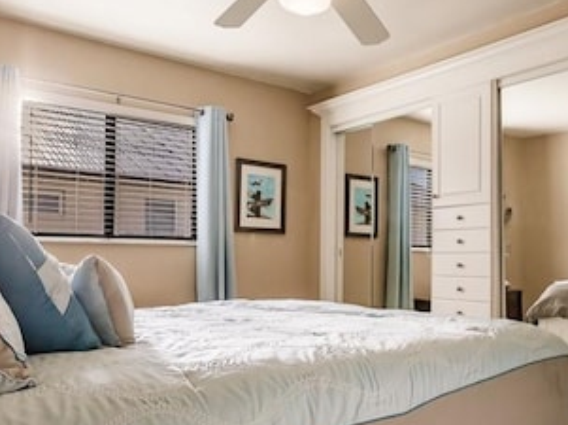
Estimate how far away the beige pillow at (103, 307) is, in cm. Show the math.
Edge pixels: (84, 258), (131, 343)
Physical size ~ 25.8 cm
Apparent size = sqrt((131 - 84)**2 + (343 - 258)**2) = 97 px
Focal length ~ 540 px
Depth = focal length * physical size / apparent size = 540 * 25.8 / 97 = 143.6 cm
